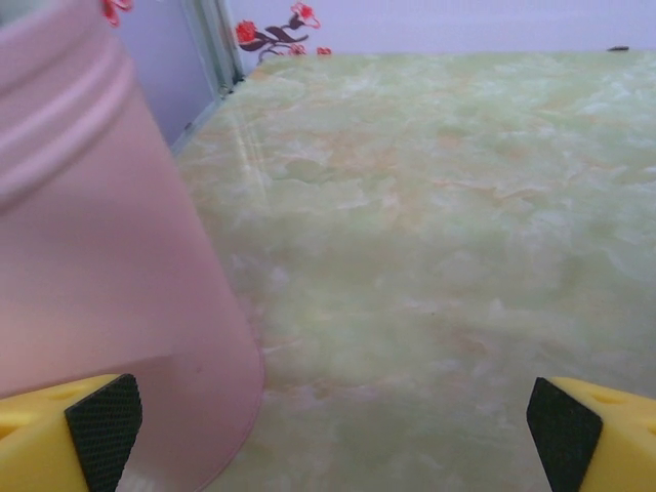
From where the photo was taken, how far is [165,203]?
10.4 centimetres

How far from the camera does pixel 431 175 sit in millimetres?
274

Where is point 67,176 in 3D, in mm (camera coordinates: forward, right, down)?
(75, -49, -13)

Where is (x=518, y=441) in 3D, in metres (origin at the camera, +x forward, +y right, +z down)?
(0.154, 0.073, 0.076)

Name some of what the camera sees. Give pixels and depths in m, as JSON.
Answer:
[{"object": "pink cup", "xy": [104, 257], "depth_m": 0.087}]

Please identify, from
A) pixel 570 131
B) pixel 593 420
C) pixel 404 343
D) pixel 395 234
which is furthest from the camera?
pixel 570 131

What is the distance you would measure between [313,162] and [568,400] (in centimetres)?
25.0

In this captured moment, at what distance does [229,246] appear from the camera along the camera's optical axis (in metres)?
0.250

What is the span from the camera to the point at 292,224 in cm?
25.6

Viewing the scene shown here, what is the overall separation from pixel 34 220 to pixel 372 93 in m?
0.338

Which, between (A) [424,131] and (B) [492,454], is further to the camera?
(A) [424,131]

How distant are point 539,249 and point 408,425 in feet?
0.401

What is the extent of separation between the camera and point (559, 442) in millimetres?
81

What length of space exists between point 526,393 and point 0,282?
0.587 feet

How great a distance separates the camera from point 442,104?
34.0cm

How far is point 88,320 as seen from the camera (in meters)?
0.088

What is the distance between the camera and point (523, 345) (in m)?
0.181

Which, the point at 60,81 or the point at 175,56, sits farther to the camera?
the point at 175,56
